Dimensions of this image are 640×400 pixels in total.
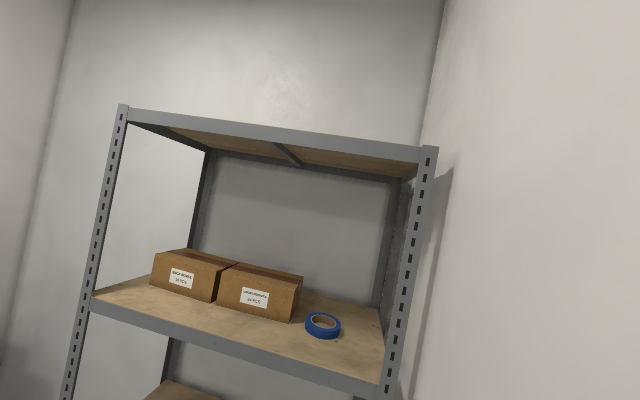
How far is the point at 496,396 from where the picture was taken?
11.18 inches

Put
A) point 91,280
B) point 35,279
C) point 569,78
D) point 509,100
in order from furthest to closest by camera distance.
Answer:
point 35,279, point 91,280, point 509,100, point 569,78

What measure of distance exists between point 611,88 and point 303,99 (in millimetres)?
1008

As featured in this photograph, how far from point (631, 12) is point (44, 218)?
2113mm

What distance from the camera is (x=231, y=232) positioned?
1116mm

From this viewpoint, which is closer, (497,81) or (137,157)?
(497,81)

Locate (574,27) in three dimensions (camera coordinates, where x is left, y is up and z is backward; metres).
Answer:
(-0.291, 0.197, -0.269)

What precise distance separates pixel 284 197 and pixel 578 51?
0.95m

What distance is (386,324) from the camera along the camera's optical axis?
3.238ft

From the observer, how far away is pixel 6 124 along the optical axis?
3.812ft

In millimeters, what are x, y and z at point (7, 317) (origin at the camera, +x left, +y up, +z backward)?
(1716, -645, -1291)

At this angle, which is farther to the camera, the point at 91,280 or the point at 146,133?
the point at 146,133

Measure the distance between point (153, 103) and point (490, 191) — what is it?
149.2cm

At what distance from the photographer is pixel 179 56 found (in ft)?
3.95

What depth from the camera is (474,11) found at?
2.021 ft

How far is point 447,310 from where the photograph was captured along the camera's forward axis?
0.45 metres

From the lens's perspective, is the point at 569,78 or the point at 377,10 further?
the point at 377,10

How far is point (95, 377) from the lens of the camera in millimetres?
1199

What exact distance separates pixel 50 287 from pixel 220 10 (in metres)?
1.72

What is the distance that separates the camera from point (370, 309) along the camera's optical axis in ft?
3.15

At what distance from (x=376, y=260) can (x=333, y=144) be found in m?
0.61

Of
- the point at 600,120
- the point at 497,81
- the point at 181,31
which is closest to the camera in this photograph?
the point at 600,120

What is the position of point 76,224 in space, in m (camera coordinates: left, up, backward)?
(1.304, -0.131, -1.260)
